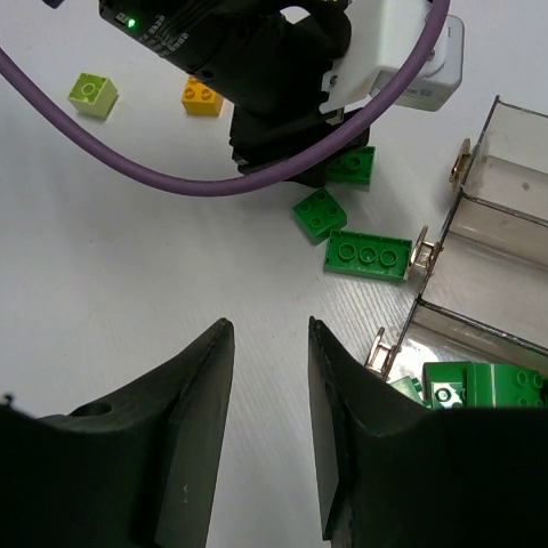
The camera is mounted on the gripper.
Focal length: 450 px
Is the x-value of the longer green brick at 355,254 larger than that of the orange-yellow brick at 201,102 in the image?
Yes
If you cropped inward from the right edge of this photo, which would be cut off first, the longer green brick at 355,254 or the orange-yellow brick at 201,102?
The longer green brick
